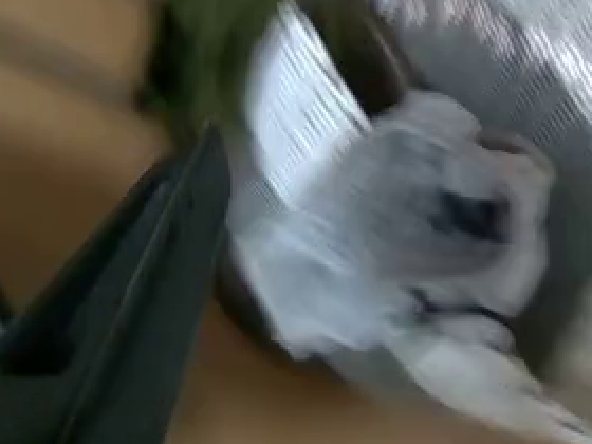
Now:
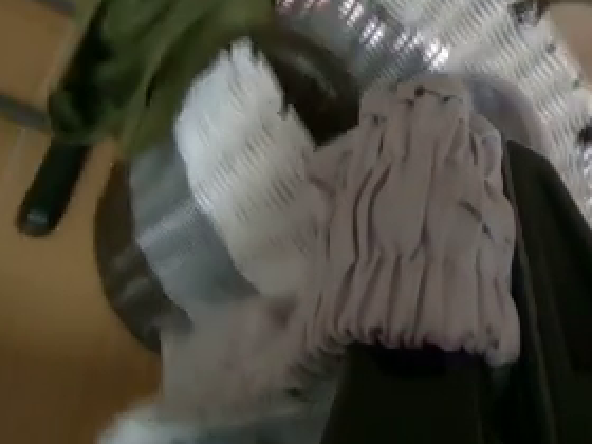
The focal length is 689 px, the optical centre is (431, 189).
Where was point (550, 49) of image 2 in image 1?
out of view
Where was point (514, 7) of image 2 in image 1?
out of view
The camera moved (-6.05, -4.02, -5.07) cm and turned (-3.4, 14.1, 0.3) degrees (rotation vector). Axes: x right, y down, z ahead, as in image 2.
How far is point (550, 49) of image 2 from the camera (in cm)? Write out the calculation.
Match in image 1: out of view, so can't triangulate
Depth ≈ 60.6 cm
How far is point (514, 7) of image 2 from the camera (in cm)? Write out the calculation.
Match in image 1: out of view, so can't triangulate
Depth ≈ 61.4 cm
